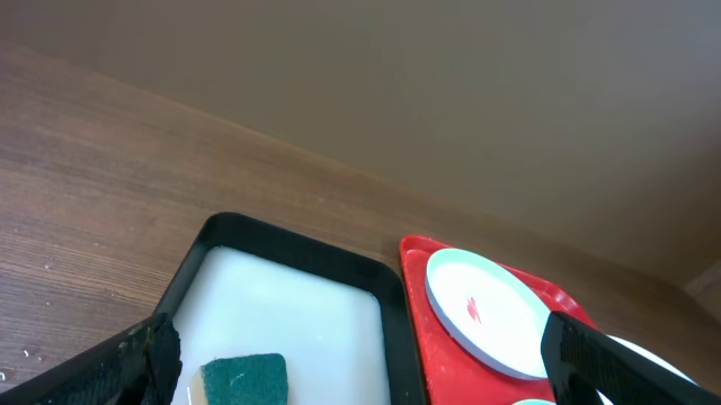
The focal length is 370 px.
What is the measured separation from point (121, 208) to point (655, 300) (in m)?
0.93

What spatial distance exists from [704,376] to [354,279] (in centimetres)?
59.2

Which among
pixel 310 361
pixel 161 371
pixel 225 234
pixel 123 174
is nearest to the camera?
pixel 161 371

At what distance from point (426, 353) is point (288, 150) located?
37.0 centimetres

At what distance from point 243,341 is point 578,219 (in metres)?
0.72

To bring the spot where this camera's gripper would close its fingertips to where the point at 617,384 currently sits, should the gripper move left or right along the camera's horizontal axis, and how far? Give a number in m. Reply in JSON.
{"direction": "right", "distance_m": 0.049}

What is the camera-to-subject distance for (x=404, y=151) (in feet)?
2.06

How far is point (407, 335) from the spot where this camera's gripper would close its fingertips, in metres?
0.23

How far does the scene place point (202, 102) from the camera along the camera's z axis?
21.71 inches

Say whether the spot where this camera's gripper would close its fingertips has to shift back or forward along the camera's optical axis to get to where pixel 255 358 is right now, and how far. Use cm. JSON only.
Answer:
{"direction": "forward", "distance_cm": 13.5}

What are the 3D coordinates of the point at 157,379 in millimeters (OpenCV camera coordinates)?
(-48, 42, 86)

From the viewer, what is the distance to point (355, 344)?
0.31m

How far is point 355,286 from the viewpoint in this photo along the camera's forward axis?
1.202ft

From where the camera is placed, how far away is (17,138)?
1.123 ft

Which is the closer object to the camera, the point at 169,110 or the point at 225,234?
the point at 225,234

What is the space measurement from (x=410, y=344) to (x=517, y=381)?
5.84 inches

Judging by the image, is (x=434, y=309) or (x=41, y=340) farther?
(x=434, y=309)

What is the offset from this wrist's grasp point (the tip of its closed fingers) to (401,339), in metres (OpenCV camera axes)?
(0.035, 0.081, 0.213)

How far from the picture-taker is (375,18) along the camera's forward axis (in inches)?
20.28

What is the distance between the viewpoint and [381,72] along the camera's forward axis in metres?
0.56

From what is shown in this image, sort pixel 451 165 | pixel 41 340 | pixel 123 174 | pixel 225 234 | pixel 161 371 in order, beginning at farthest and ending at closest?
pixel 451 165, pixel 123 174, pixel 225 234, pixel 41 340, pixel 161 371

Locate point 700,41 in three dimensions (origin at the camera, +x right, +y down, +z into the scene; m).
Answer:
(0.542, -0.261, 0.581)

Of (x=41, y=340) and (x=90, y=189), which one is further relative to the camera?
(x=90, y=189)

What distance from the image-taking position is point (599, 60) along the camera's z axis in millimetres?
580

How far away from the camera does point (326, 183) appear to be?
1.770 feet

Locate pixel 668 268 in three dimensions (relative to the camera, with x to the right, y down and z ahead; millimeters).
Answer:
(727, 153, 856)

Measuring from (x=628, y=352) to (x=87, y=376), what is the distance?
0.10m
